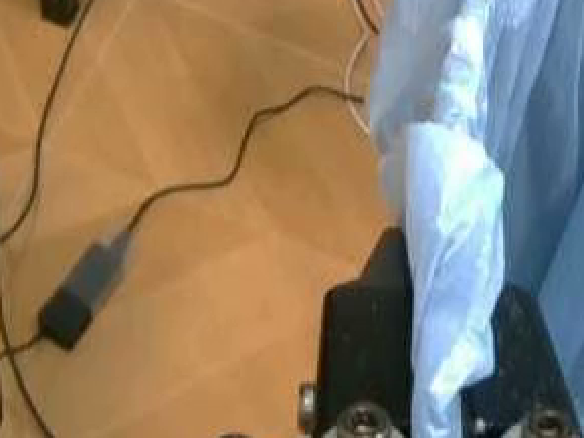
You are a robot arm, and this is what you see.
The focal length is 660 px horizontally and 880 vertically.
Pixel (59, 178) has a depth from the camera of 110.6 cm.
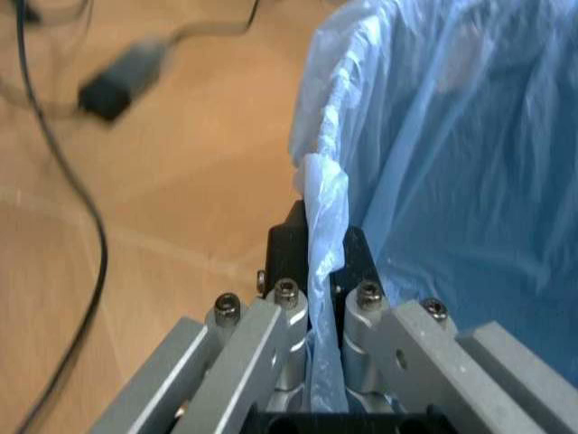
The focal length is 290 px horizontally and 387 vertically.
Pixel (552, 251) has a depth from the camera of 18.1 cm.
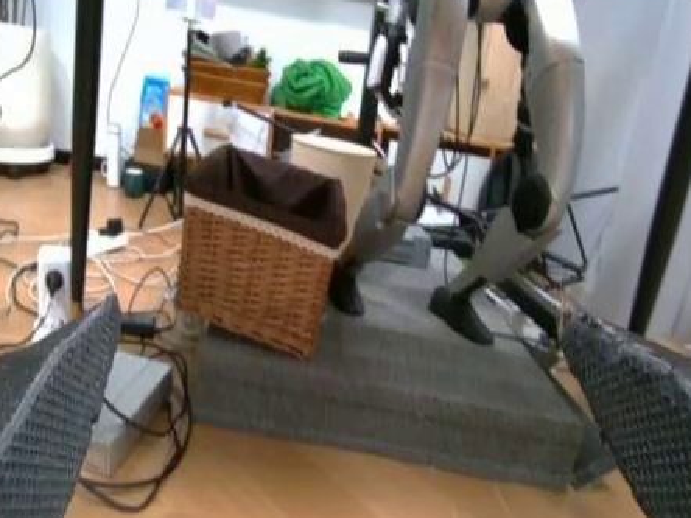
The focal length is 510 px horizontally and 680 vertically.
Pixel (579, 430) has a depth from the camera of 102.5 cm.
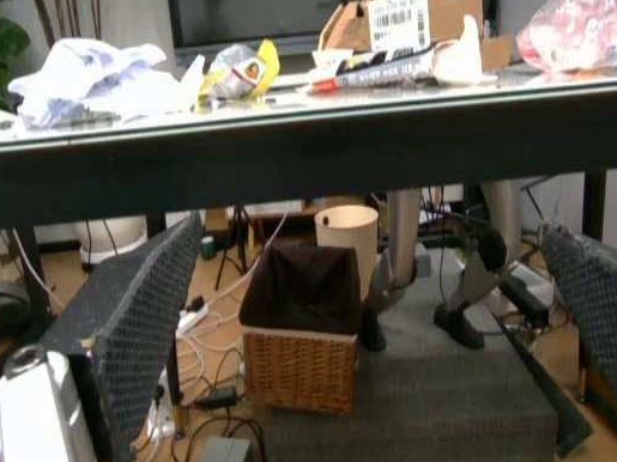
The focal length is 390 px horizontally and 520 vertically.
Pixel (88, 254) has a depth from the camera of 238.7 cm.
